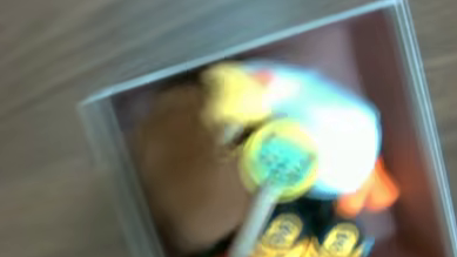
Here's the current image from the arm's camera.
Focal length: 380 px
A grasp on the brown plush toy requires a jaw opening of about 5.2 centimetres.
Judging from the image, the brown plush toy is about 10.5 centimetres long.
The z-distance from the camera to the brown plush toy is 24.1 centimetres.
